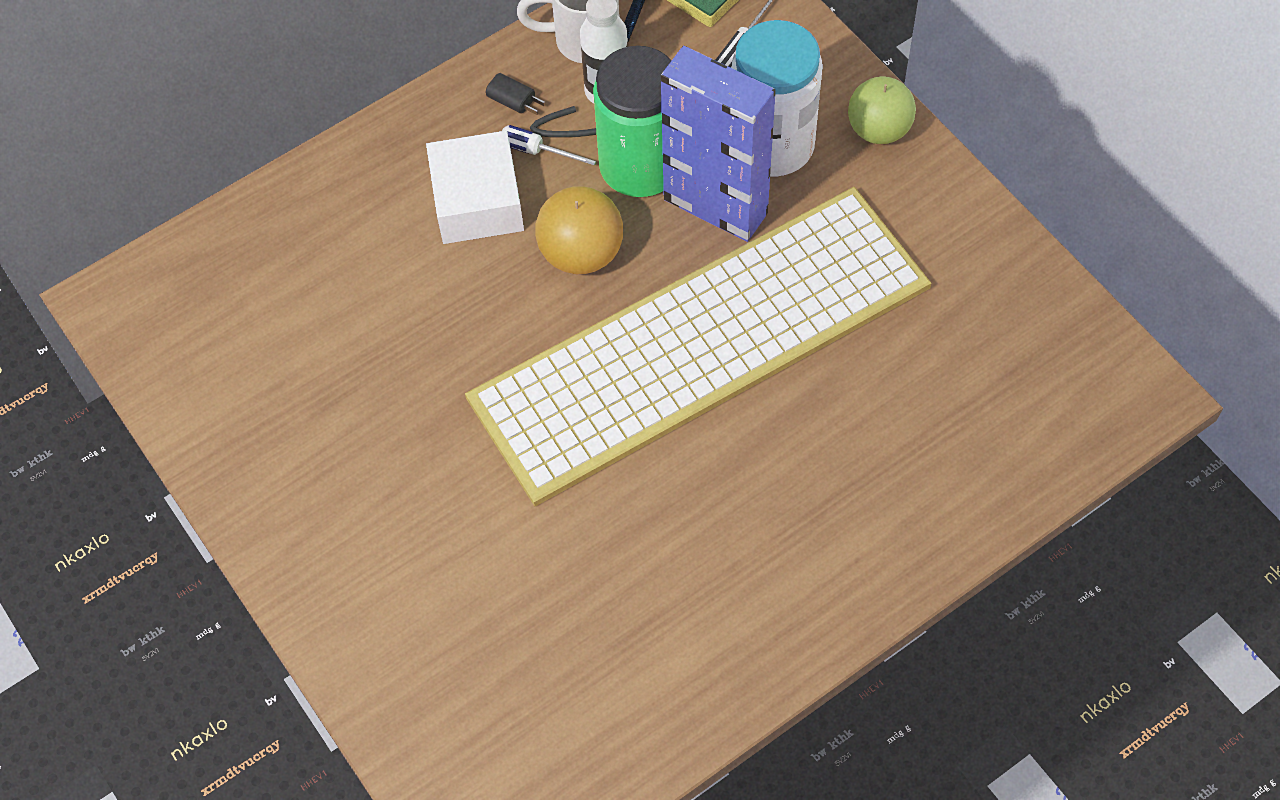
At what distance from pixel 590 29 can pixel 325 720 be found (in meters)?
0.699

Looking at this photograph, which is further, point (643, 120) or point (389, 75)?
point (389, 75)

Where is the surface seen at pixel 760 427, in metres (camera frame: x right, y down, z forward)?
(0.111, 0.025, 1.714)

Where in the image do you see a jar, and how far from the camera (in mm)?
(793, 82), 1714 mm

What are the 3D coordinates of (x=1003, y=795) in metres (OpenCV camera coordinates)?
(0.441, 0.479, 2.258)

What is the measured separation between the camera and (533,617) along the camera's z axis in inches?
64.33

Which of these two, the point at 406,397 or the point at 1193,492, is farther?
the point at 1193,492

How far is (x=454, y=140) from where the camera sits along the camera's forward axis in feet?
5.948

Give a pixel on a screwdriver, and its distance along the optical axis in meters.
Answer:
[535,143], 1.845 meters

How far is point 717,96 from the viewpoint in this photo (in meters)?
1.642

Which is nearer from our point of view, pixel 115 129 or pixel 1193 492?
pixel 115 129

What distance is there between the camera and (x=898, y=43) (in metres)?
2.789

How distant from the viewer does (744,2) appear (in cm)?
194.4

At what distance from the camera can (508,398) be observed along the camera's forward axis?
5.629 ft

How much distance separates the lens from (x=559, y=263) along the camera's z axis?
175.5cm

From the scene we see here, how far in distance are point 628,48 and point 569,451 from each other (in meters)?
0.383

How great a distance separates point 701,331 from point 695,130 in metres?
0.187

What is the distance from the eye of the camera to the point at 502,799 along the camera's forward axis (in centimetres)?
156.0

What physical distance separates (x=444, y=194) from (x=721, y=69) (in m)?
0.305
